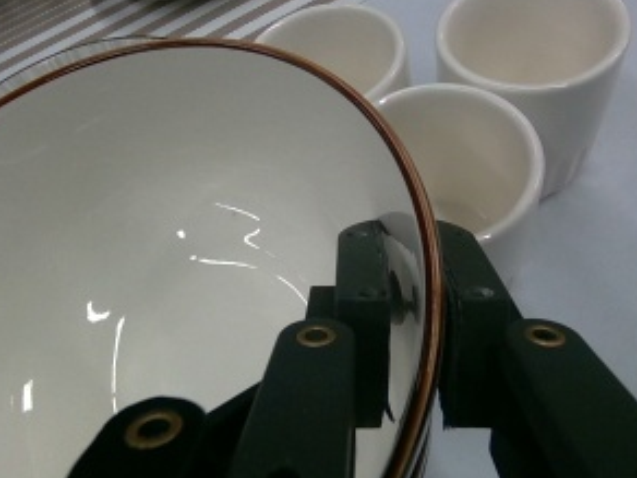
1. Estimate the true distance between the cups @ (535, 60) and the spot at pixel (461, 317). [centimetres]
15.9 cm
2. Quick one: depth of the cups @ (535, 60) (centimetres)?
18.9 cm
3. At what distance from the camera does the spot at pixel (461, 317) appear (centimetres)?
7.4 cm
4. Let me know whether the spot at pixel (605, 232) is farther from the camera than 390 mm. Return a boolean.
false
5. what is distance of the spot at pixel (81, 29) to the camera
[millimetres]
358 mm
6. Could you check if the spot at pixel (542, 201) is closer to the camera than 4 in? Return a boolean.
false
